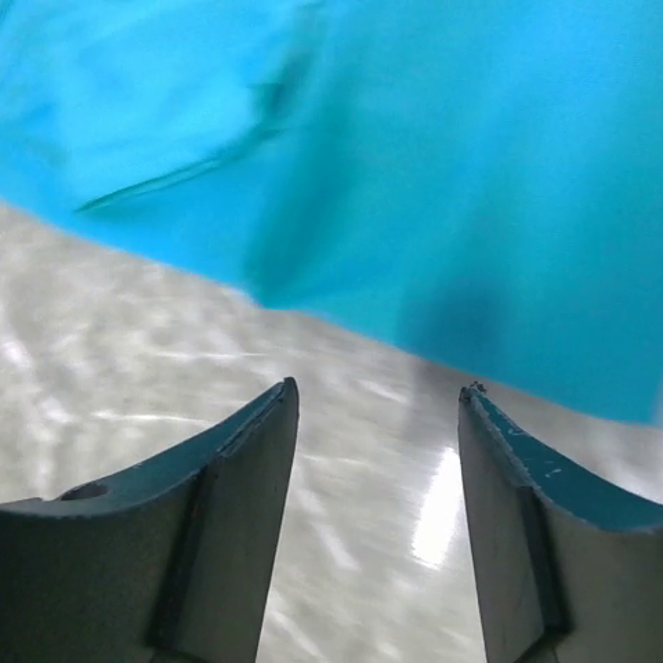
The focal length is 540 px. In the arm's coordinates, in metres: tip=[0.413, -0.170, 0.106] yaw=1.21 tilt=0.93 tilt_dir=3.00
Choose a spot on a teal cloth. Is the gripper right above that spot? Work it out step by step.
Teal cloth: pixel (485, 185)
Spot straight below the gripper: (446, 379)
Gap right in the picture ≈ 0.018 m
Gap up in the picture ≈ 0.084 m
Picture right, in the arm's axes = (cos(yaw), sin(yaw)) = (cos(1.21), sin(1.21)) = (0.353, 0.936)
Picture up, in the arm's axes = (-sin(yaw), cos(yaw)) = (-0.936, 0.353)
Move = gap right × picture right + gap up × picture up = 0.018 × (0.353, 0.936) + 0.084 × (-0.936, 0.353) = (-0.072, 0.046) m
Goal = tip + move = (0.413, -0.170) + (-0.072, 0.046) = (0.341, -0.124) m
Length of the move = √((-0.072)² + 0.046²) = 0.085 m
Lined up (within 0.02 m)? 0.085 ≥ 0.02, so no
